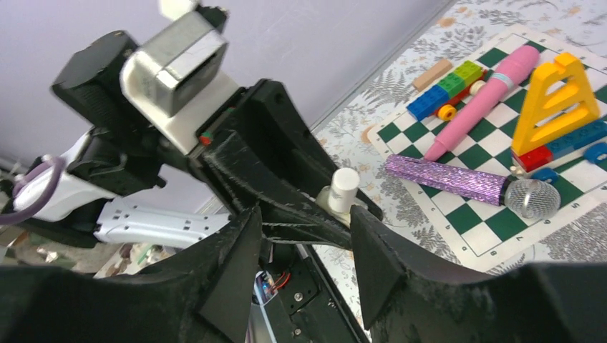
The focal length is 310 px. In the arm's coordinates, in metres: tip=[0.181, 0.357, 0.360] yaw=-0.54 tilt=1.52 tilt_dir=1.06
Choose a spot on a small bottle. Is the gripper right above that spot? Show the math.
Small bottle: pixel (336, 199)
Spot straight below the gripper: (462, 328)
Error right in the image: about -0.001 m
Error up in the image: about 0.027 m
Image right, in the arm's axes = (cos(yaw), sin(yaw)) = (cos(-0.54), sin(-0.54)) = (0.858, -0.514)
Image up, in the arm's axes = (-sin(yaw), cos(yaw)) = (0.514, 0.858)
Move = error right * image right + error up * image up = -0.001 * (0.858, -0.514) + 0.027 * (0.514, 0.858) = (0.013, 0.024) m
Goal = tip + move = (0.181, 0.357) + (0.013, 0.024) = (0.194, 0.381) m
Distance to move = sqrt(0.013^2 + 0.024^2) = 0.027 m
Lined up (within 0.02 m)? 0.027 >= 0.02, so no
